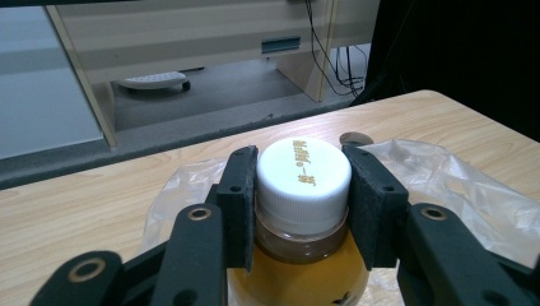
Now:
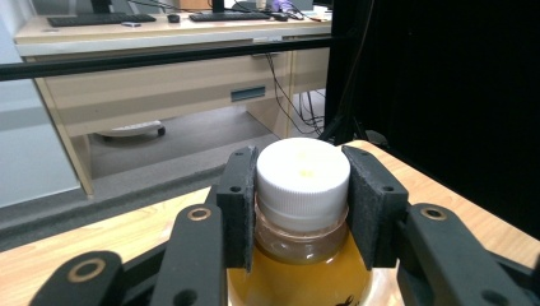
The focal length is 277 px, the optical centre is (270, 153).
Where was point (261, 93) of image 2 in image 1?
[295, 45]
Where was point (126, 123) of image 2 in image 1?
[149, 71]
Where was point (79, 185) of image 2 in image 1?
[102, 136]
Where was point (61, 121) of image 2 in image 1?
[81, 66]
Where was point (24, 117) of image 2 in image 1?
[42, 59]
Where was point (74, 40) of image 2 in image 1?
out of view
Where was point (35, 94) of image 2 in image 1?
[51, 33]
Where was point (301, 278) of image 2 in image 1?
moved
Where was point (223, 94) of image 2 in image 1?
[253, 45]
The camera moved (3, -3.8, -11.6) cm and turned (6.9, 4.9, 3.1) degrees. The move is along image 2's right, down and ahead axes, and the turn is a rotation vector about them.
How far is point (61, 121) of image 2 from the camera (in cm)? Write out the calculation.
In image 1: (81, 66)
Lens distortion: small
Without the rotation = (81, 66) rotated by (-6.9, -4.9, -3.1) degrees = (46, 108)
Shift in x = 46 - 61 = -15 px
Pixels from centre = 46 - 270 = -224 px
Depth = (focal length · move right - pixels from centre · move ahead) / shift = (277 · 3 - (-224) · (-11.6)) / (-15) = (831 - 2598.4) / (-15) = -1767.4 / (-15) = 117.8 cm
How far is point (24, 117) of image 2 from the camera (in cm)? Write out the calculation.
In image 1: (42, 59)
Lens distortion: small
Without the rotation = (42, 59) rotated by (-6.9, -4.9, -3.1) degrees = (3, 103)
Shift in x = 3 - 24 = -21 px
Pixels from centre = 3 - 270 = -267 px
Depth = (focal length · move right - pixels from centre · move ahead) / shift = (277 · 3 - (-267) · (-11.6)) / (-21) = (831 - 3097.2) / (-21) = -2266.2 / (-21) = 107.9 cm
